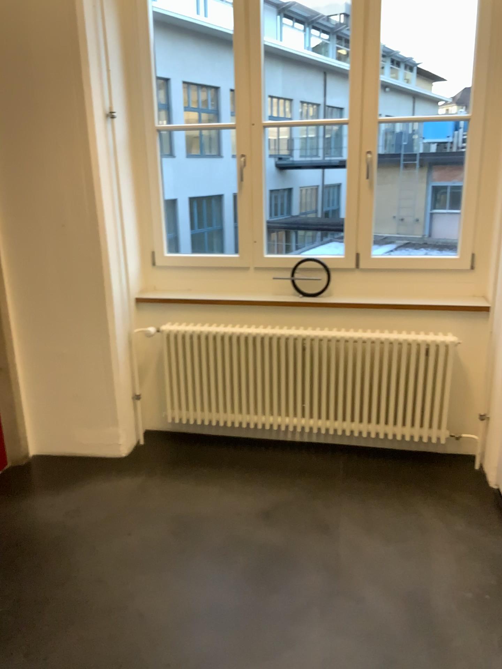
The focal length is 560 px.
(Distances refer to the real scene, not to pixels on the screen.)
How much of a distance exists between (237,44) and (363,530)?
8.36 feet

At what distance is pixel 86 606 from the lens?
215 centimetres

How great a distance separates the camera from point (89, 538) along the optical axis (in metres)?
2.54

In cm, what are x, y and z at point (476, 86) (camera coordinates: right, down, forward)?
(118, -126, 293)

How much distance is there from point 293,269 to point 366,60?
1.17 m

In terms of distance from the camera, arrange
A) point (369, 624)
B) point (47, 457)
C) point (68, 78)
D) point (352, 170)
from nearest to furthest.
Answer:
point (369, 624)
point (68, 78)
point (352, 170)
point (47, 457)

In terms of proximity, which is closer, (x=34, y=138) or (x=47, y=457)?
(x=34, y=138)

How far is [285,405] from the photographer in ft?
10.6

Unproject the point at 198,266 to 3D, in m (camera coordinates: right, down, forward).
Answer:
(-0.31, -0.37, 3.41)

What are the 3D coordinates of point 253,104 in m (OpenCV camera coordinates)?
(0.02, -1.20, 3.02)

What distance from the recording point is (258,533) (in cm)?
256

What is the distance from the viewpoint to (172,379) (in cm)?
329

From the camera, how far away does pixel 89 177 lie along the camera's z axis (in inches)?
111

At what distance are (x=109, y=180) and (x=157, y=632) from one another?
2148 mm

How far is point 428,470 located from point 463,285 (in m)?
1.04

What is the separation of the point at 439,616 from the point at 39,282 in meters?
2.43

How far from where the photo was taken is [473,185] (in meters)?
3.01

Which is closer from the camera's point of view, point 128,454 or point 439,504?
point 439,504

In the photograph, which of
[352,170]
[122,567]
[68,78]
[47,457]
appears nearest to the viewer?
[122,567]

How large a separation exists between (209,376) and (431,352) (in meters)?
1.23

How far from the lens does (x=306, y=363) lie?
3123 millimetres

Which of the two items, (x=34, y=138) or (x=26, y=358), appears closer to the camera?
(x=34, y=138)

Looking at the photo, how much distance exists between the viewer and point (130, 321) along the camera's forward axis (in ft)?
11.1
